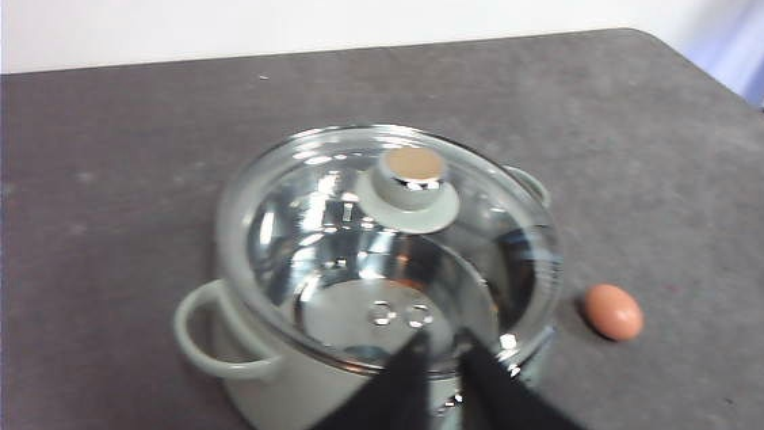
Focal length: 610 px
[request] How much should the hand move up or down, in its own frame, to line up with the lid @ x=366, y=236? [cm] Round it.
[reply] The gripper should go 12 cm down.
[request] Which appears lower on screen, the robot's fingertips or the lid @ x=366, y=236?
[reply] In the photo, the robot's fingertips appear lower than the lid @ x=366, y=236.
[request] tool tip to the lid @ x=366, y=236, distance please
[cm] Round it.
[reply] I estimate 39 cm.
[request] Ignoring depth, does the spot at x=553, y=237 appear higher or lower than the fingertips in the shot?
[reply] The spot at x=553, y=237 is higher in the shot.
